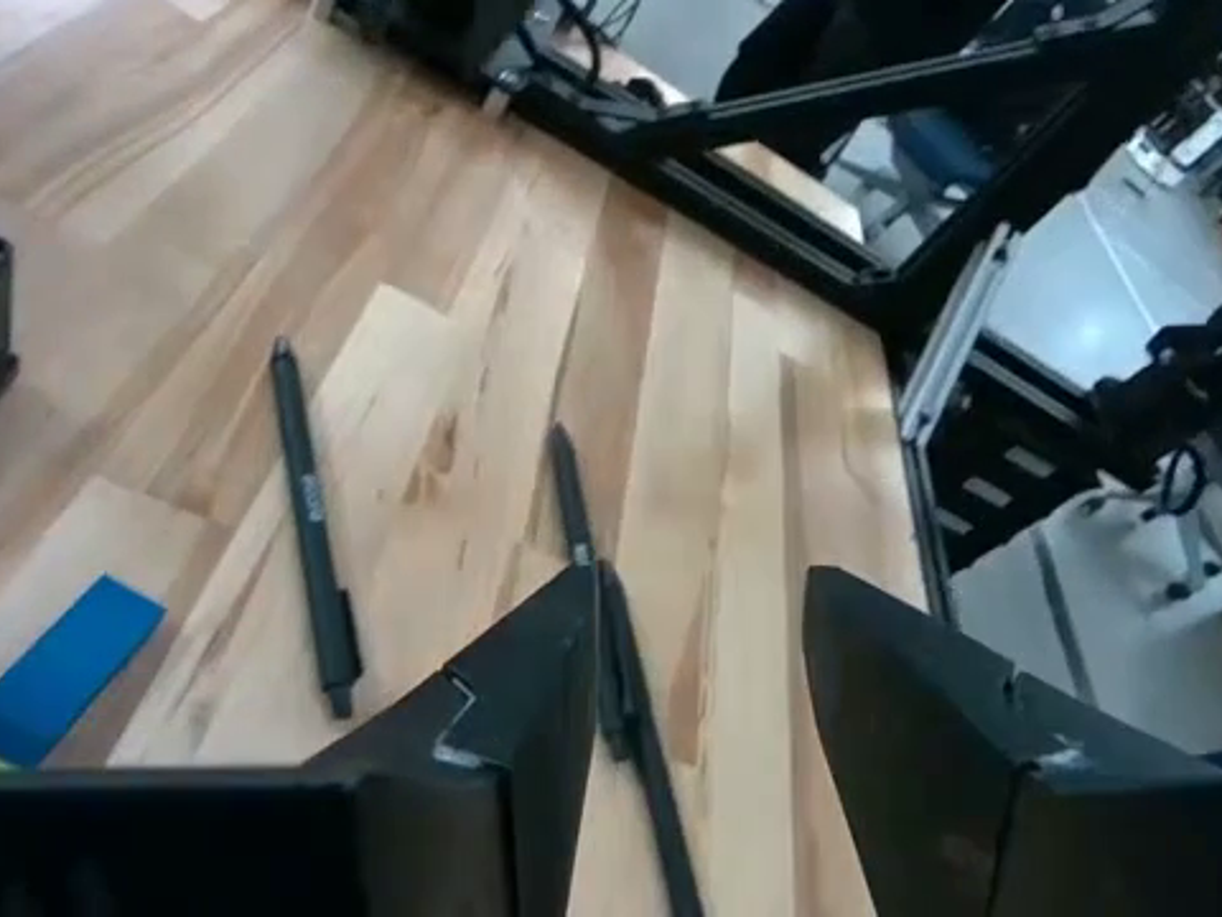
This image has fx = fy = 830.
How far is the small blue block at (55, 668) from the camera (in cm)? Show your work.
Real size: about 2.0 cm
Edge pixels: (32, 647), (90, 700)
Size in pixels = sqrt((90 - 32)^2 + (700 - 647)^2) = 79 px
Depth = focal length * real size / size in pixels = 830 * 2.0 / 79 = 21.0 cm
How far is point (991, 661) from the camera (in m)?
0.076
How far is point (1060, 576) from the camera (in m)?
2.325
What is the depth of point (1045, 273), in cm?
325.3
